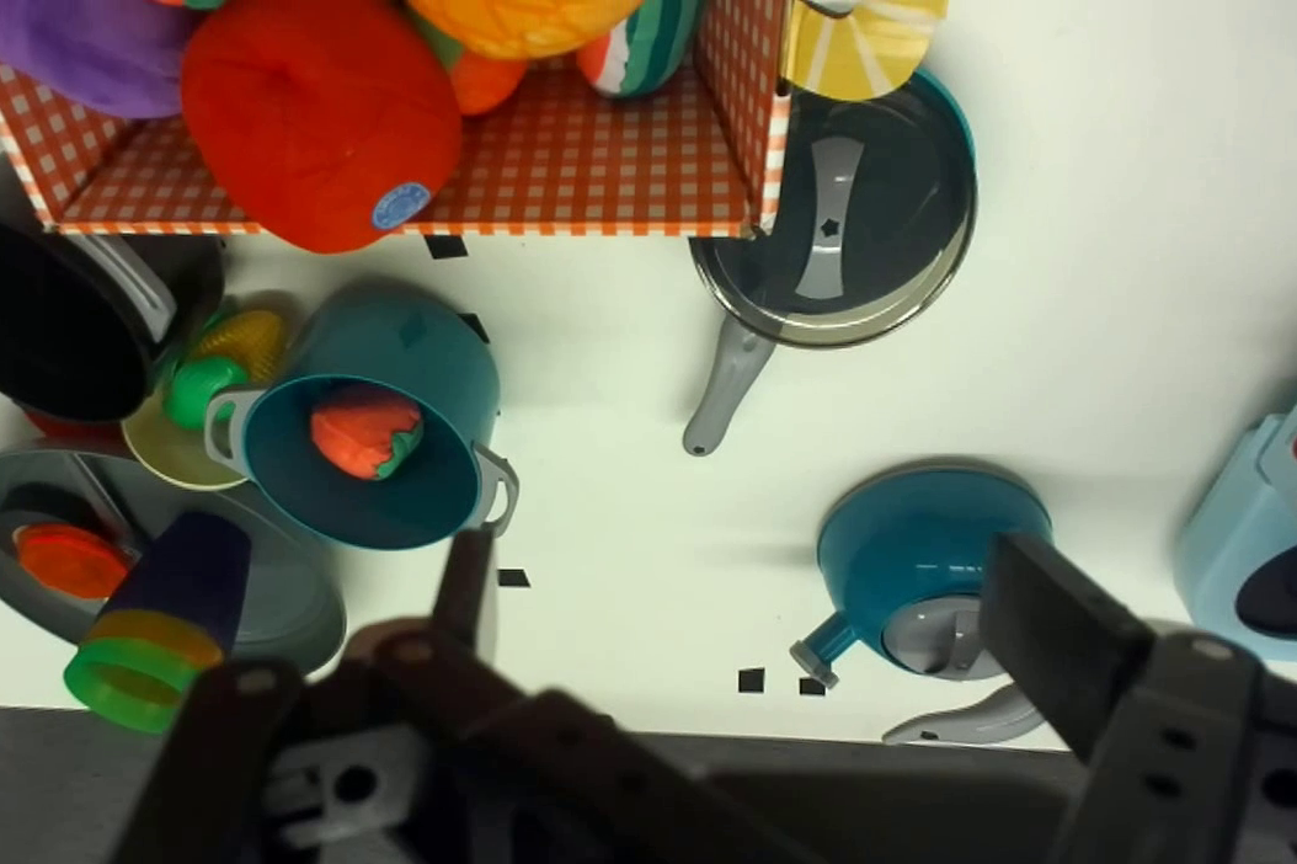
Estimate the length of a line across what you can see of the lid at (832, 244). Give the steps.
Physical size ≈ 11.8 cm
Endpoints: (767, 335), (941, 93)
Size in pixels = √((941 − 767)² + (335 − 93)²) = 298 px
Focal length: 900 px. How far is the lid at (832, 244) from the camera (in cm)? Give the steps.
Distance from the camera = focal length × physical size / size in pixels = 900 × 11.8 / 298 = 35.6 cm
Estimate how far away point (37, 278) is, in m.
0.42
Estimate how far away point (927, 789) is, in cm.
9.3
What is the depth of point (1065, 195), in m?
0.38
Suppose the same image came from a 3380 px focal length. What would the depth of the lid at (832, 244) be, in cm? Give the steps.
Distance from the camera = focal length × physical size / size in pixels = 3380 × 11.8 / 298 = 133.8 cm
